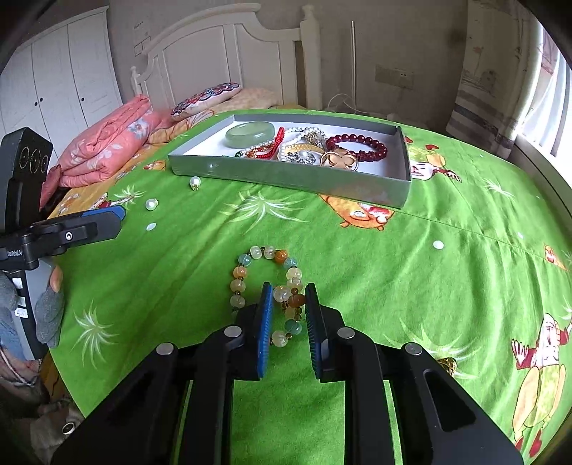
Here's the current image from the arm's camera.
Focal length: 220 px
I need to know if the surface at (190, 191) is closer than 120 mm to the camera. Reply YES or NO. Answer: NO
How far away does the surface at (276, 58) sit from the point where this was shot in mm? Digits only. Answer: 835
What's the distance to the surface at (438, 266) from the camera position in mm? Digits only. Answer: 143
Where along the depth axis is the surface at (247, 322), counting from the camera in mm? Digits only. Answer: 86
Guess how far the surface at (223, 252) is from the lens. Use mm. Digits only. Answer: 172
